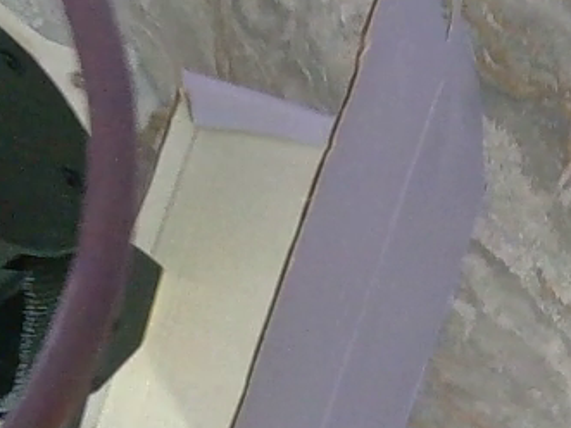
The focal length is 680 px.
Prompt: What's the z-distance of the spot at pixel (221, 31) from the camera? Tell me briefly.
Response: About 13.6 inches.

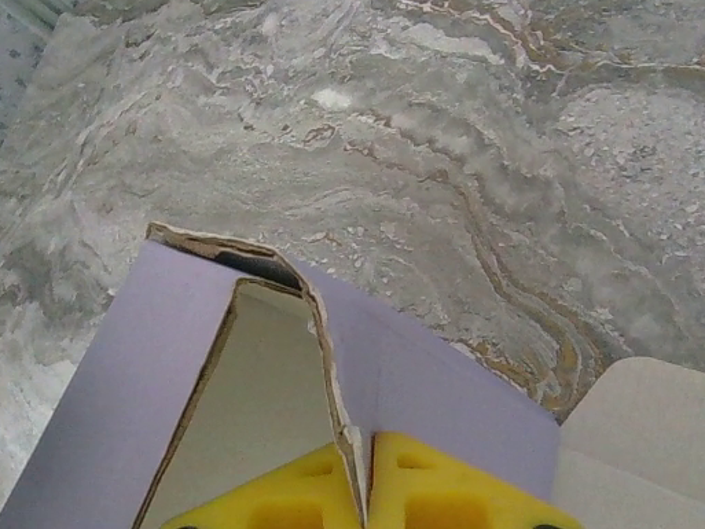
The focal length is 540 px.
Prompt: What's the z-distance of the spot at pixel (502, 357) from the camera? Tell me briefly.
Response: About 8.0 inches.

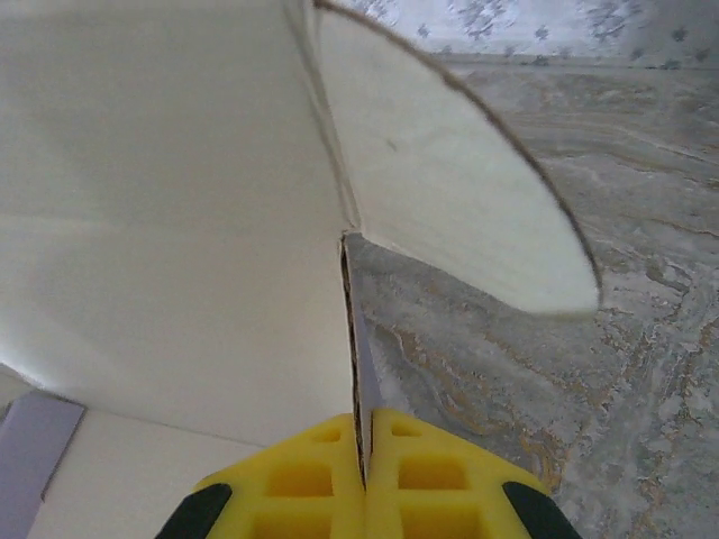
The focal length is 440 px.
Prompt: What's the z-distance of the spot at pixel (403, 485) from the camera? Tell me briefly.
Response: About 2.8 inches.

